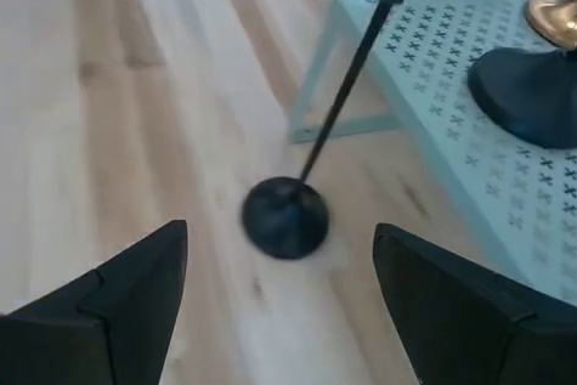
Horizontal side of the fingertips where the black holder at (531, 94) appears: right
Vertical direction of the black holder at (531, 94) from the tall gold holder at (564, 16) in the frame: down
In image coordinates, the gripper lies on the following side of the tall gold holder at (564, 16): left.
